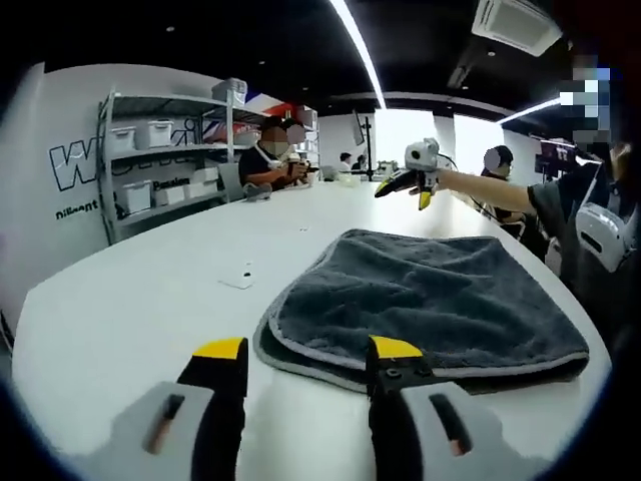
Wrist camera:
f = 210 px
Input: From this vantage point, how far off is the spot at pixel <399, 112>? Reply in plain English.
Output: The estimated depth of the spot at pixel <399, 112> from the camera is 5.50 m.
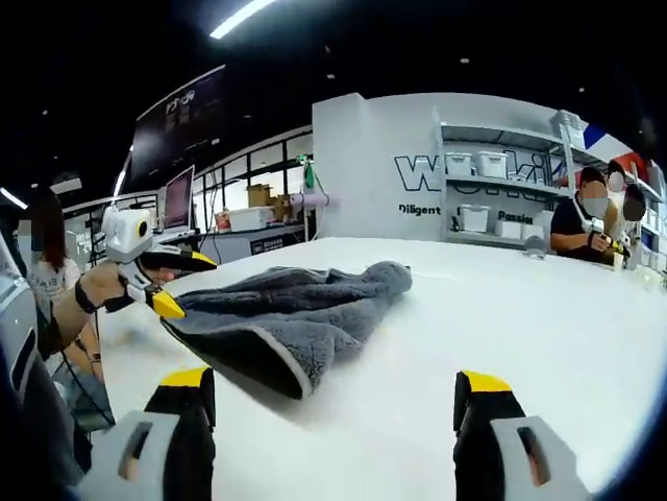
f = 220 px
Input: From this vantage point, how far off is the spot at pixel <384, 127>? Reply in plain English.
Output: The estimated depth of the spot at pixel <384, 127> from the camera is 2.63 m.
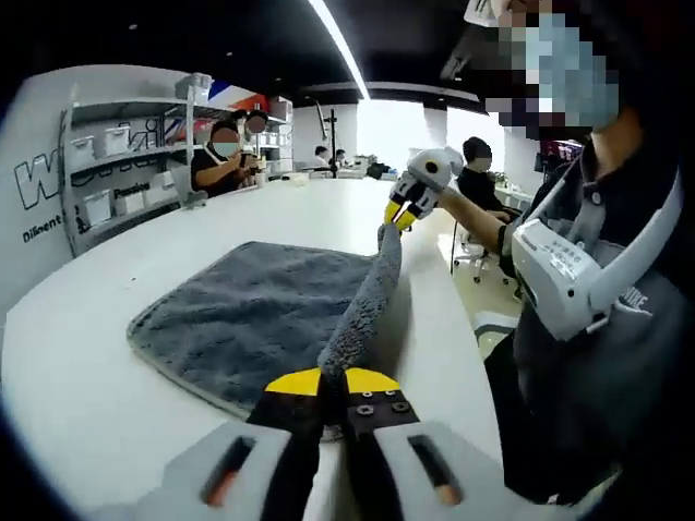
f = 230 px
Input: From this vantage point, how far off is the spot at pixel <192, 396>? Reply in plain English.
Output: The estimated depth of the spot at pixel <192, 396> from the camera is 0.15 m.
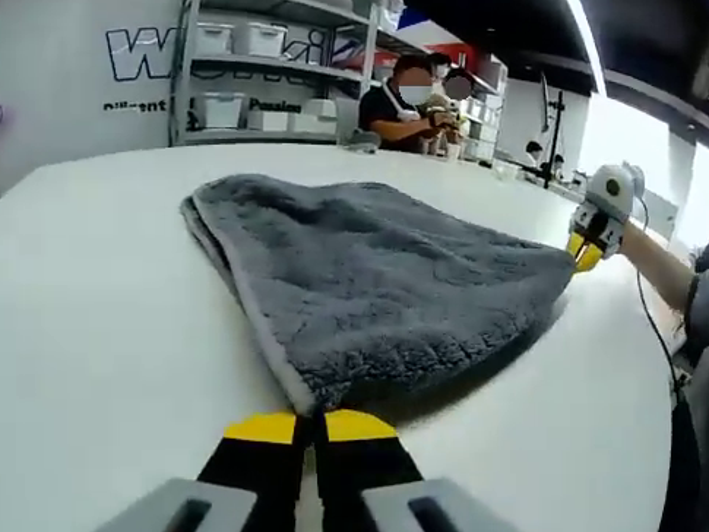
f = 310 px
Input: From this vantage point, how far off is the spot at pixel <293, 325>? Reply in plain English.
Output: The estimated depth of the spot at pixel <293, 325> from the camera is 0.14 m.
